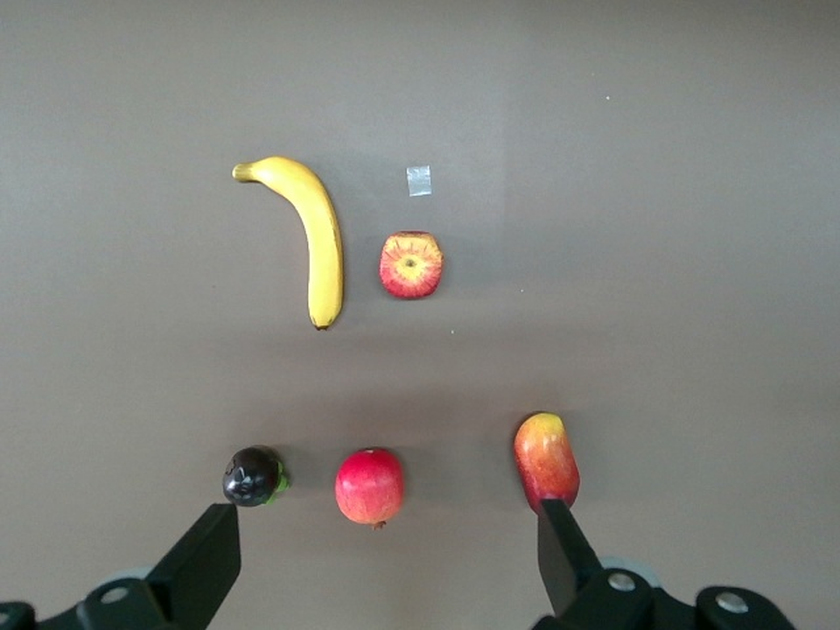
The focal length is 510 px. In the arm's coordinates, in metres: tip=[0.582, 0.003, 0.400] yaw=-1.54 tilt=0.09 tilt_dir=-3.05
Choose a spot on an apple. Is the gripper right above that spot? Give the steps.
Apple: at (412, 256)
Spot straight below the gripper: (412, 311)
Gap right in the image ≈ 0.003 m
Gap up in the image ≈ 0.063 m
Image right, in the arm's axes = (cos(yaw), sin(yaw)) = (cos(-1.54), sin(-1.54)) = (0.031, -1.000)
Image up, in the arm's axes = (-sin(yaw), cos(yaw)) = (1.000, 0.031)
Move = gap right × image right + gap up × image up = 0.003 × (0.031, -1.000) + 0.063 × (1.000, 0.031) = (0.063, -0.001) m
Goal = tip + move = (0.582, 0.003) + (0.063, -0.001) = (0.645, 0.002) m
Length of the move = √(0.063² + (-0.001)²) = 0.063 m
Lined up (within 0.02 m)? 0.063 ≥ 0.02, so no
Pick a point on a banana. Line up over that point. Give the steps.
Banana: at (284, 176)
Spot straight below the gripper: (412, 311)
Gap right in the image ≈ -0.126 m
Gap up in the image ≈ 0.145 m
Image right, in the arm's axes = (cos(yaw), sin(yaw)) = (cos(-1.54), sin(-1.54)) = (0.031, -1.000)
Image up, in the arm's axes = (-sin(yaw), cos(yaw)) = (1.000, 0.031)
Move = gap right × image right + gap up × image up = -0.126 × (0.031, -1.000) + 0.145 × (1.000, 0.031) = (0.141, 0.130) m
Goal = tip + move = (0.582, 0.003) + (0.141, 0.130) = (0.723, 0.133) m
Length of the move = √(0.141² + 0.130²) = 0.192 m
Lined up already (within 0.02 m)? 0.192 ≥ 0.02, so no
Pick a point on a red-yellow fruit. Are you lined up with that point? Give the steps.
Red-yellow fruit: at (544, 456)
Spot straight below the gripper: (412, 311)
Gap right in the image ≈ 0.137 m
Gap up in the image ≈ -0.152 m
Image right, in the arm's axes = (cos(yaw), sin(yaw)) = (cos(-1.54), sin(-1.54)) = (0.031, -1.000)
Image up, in the arm's axes = (-sin(yaw), cos(yaw)) = (1.000, 0.031)
Move = gap right × image right + gap up × image up = 0.137 × (0.031, -1.000) + (-0.152) × (1.000, 0.031) = (-0.148, -0.142) m
Goal = tip + move = (0.582, 0.003) + (-0.148, -0.142) = (0.434, -0.139) m
Length of the move = √((-0.148)² + (-0.142)²) = 0.205 m
Lined up (within 0.02 m)? 0.205 ≥ 0.02, so no
